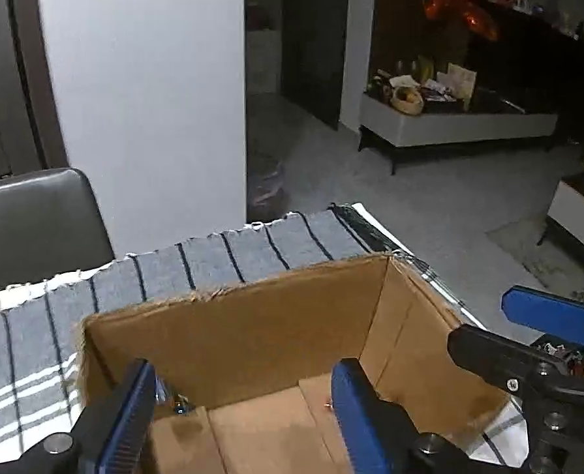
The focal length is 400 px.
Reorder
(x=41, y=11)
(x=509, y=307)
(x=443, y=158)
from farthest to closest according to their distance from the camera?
(x=443, y=158) > (x=41, y=11) > (x=509, y=307)

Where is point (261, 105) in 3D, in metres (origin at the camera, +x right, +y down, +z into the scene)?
(-0.232, -1.084, 3.168)

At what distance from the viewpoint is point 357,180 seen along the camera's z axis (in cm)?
224.0

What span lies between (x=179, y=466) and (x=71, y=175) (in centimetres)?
40.9

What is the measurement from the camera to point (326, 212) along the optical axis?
61.6 centimetres

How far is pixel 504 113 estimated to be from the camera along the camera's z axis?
2.504 m

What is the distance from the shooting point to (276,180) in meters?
1.755

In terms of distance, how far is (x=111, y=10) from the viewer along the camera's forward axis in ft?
2.973

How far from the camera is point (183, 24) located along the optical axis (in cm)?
103.2

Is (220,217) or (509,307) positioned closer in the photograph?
(509,307)

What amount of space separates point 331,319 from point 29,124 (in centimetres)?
119.9

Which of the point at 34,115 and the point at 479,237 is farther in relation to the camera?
the point at 479,237

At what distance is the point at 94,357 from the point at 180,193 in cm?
120.0

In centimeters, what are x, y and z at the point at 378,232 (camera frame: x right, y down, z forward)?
(12.8, -0.8, 58.1)

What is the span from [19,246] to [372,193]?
1872mm

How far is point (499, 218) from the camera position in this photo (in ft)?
6.748

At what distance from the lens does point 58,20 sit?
84.7cm

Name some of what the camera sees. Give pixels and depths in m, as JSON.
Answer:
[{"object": "grey-and-white checked cloth", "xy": [183, 272], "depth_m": 0.490}, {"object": "open cardboard box", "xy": [248, 318], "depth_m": 0.278}]
